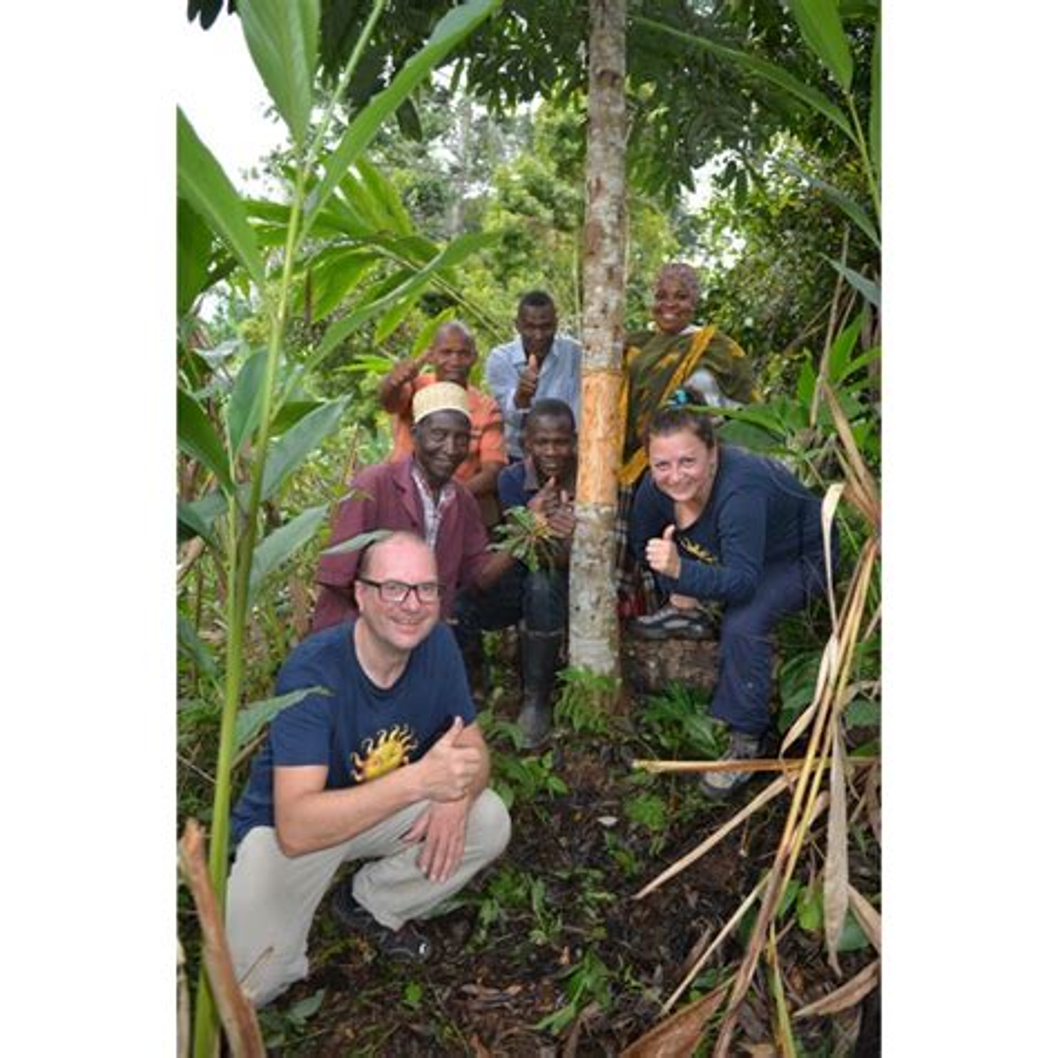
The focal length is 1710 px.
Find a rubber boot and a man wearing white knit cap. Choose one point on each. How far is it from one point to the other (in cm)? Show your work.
Rubber boot: pixel (539, 684), depth: about 449.9 cm
Man wearing white knit cap: pixel (414, 510), depth: about 436.5 cm
Offset across the image: about 55.7 cm
Depth offset = 449.9 - 436.5 = 13.4 cm
Total distance = sqrt(offset across the image^2 + depth offset^2) = sqrt(55.7^2 + 13.4^2) = 57.3 cm
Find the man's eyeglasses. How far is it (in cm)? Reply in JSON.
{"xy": [405, 590], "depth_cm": 409.5}
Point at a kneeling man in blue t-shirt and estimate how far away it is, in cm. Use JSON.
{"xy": [362, 782], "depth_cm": 402.2}
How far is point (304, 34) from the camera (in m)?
3.498
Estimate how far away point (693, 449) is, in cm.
438.9
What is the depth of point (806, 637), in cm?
437.8
